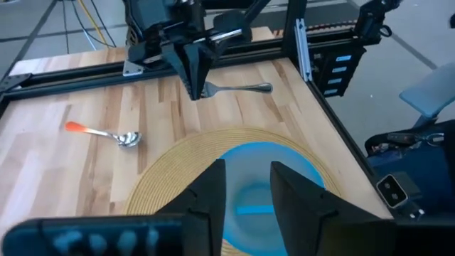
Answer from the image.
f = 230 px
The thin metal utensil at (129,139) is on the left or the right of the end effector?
left

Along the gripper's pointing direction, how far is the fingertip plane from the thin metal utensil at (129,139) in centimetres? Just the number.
32.4

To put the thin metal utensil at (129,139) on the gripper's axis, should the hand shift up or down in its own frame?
down

